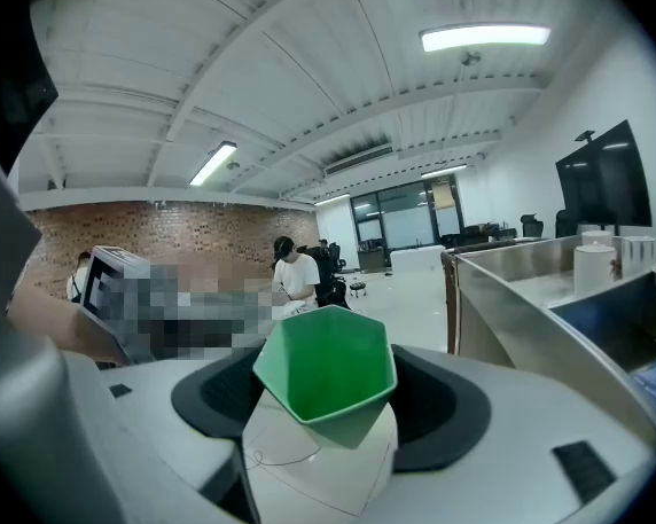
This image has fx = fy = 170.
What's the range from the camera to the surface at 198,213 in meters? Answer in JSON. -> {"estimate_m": 2.78}
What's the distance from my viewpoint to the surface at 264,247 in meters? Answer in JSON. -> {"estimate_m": 4.19}
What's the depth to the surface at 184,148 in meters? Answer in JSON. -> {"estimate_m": 1.71}
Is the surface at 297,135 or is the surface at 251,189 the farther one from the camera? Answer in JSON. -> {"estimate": "surface at 251,189"}
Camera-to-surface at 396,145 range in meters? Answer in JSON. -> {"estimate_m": 2.97}
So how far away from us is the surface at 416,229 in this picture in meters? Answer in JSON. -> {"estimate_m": 4.54}
